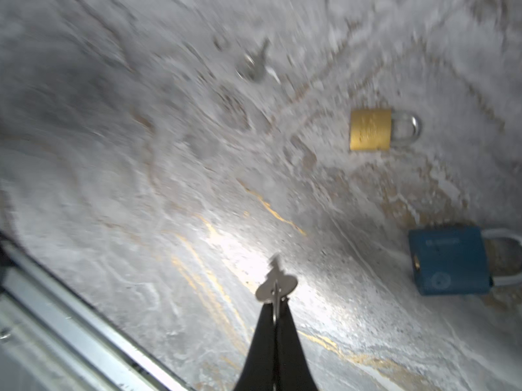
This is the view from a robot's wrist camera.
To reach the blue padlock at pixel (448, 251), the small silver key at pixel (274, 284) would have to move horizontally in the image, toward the right.
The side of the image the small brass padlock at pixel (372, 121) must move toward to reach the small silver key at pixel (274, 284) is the left.
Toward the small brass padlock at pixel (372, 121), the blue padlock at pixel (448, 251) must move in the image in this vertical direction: up.
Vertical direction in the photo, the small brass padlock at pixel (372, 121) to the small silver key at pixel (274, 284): down.
